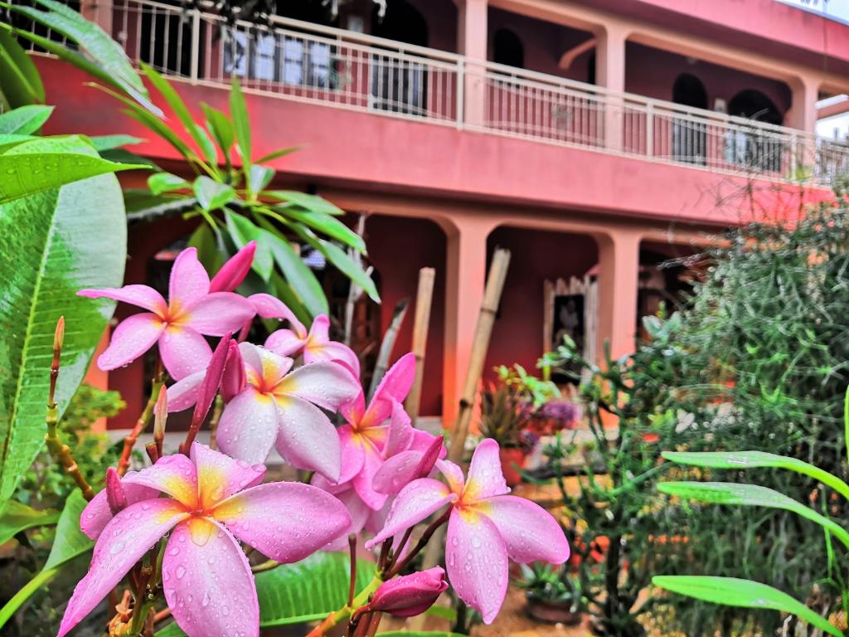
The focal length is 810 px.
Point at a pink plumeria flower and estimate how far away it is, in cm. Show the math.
Pixel: (480, 527)
Endpoints: (412, 482), (561, 563)
Apparent span = √((561 - 412)² + (563 - 482)²) = 170 px
True span ≈ 6.0 cm
Depth = focal length × true span / apparent span = 810 × 6.0 / 170 = 28.6 cm
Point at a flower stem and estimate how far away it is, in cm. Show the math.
Pixel: (141, 420)
Endpoints: (118, 474), (162, 361)
Apparent span = √((162 - 118)² + (474 - 361)²) = 121 px
True span ≈ 4.9 cm
Depth = focal length × true span / apparent span = 810 × 4.9 / 121 = 32.8 cm
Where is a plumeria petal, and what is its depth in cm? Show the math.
Pixel: (283, 520)
Endpoints: (212, 515), (350, 523)
Apparent span = √((350 - 212)² + (523 - 515)²) = 138 px
True span ≈ 4.4 cm
Depth = focal length × true span / apparent span = 810 × 4.4 / 138 = 25.8 cm
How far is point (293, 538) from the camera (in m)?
0.26
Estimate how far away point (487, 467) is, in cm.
29.9
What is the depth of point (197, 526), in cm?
25.7
